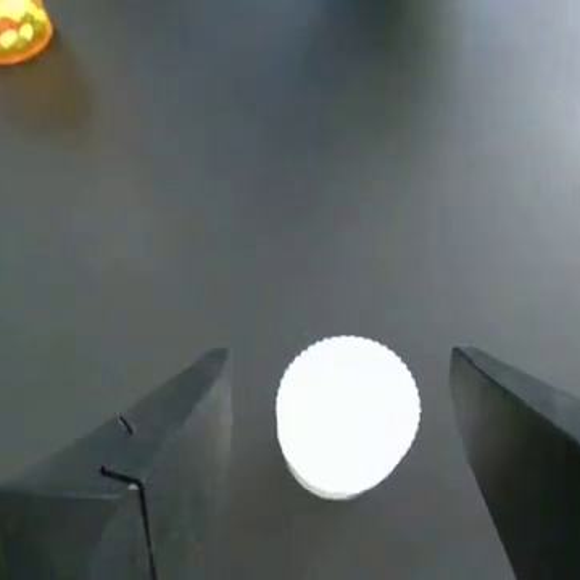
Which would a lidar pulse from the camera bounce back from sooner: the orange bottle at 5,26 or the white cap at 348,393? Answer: The white cap.
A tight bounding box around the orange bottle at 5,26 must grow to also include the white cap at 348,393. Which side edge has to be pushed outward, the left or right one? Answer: Right.
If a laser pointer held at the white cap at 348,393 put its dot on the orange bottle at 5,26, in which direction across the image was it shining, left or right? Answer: Left.
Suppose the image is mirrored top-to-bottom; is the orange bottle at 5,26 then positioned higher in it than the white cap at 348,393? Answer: No.
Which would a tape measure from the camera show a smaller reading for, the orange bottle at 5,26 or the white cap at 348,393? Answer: The white cap.
